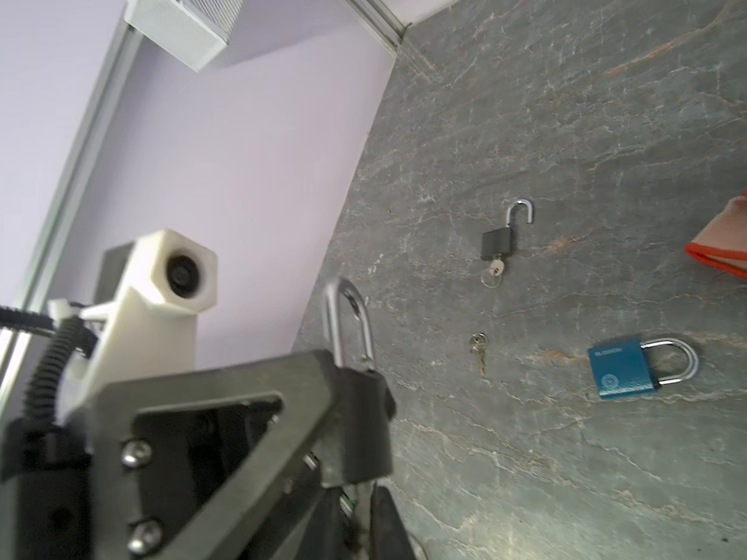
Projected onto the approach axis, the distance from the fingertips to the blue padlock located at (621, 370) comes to 15.4 cm.
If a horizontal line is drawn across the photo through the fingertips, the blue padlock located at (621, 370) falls above it.
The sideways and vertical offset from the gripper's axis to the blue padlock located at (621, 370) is 20.1 cm right and 7.6 cm down.
